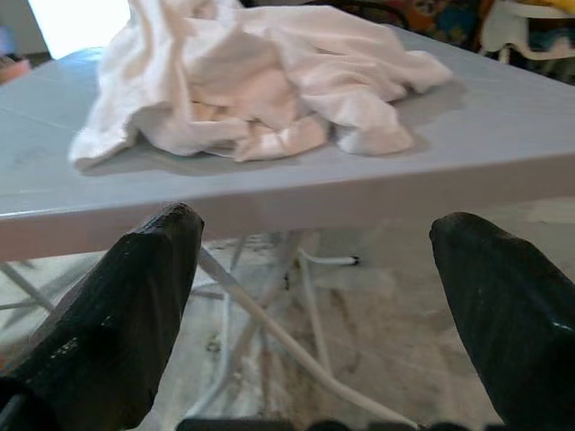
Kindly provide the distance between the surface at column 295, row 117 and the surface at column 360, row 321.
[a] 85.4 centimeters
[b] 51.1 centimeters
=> a
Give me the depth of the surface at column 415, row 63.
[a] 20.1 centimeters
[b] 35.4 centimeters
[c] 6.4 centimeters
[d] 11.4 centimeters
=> b
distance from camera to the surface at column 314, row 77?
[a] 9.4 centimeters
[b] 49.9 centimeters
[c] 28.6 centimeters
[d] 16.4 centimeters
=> c
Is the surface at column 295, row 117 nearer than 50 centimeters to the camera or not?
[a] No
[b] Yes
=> b
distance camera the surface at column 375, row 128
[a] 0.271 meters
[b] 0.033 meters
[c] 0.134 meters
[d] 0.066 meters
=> a
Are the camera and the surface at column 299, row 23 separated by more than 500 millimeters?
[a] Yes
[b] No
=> b
